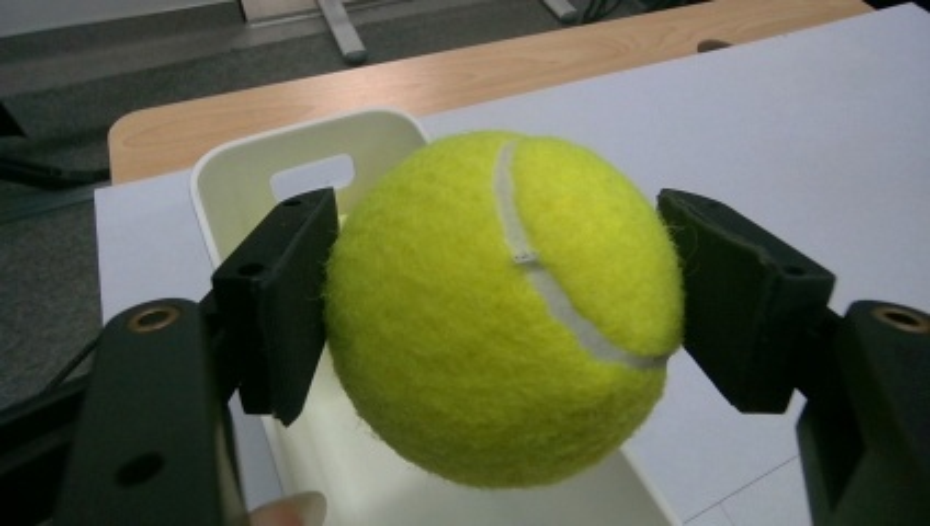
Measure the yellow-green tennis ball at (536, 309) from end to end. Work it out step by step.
Real size ≈ 6.5 cm
Edges: (327, 309), (681, 309)
Size in the image = 681 − 327 = 354 px
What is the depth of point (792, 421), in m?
0.249
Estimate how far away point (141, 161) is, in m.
0.345
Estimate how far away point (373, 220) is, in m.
0.087
